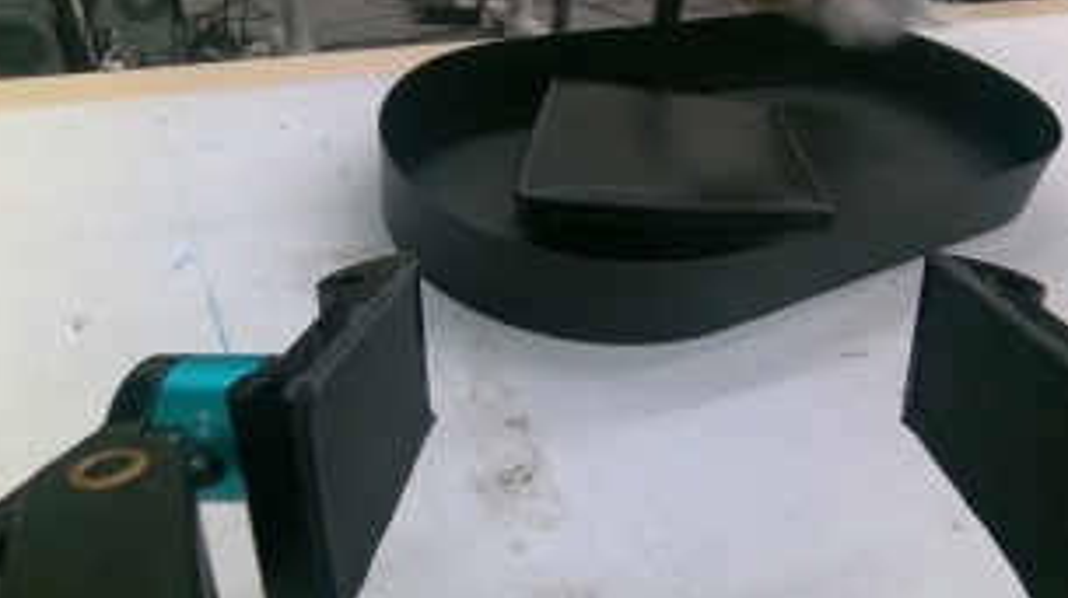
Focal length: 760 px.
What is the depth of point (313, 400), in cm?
7.0
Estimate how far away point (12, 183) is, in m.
0.248
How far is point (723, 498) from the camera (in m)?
0.187
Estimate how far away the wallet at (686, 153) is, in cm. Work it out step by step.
True size ≈ 9.6 cm
Edges: (527, 151), (804, 156)
Size in the image = sqrt((804 - 527)^2 + (156 - 151)^2) = 277 px
Distance = focal length * true size / size in the image = 760 * 9.6 / 277 = 26.3 cm
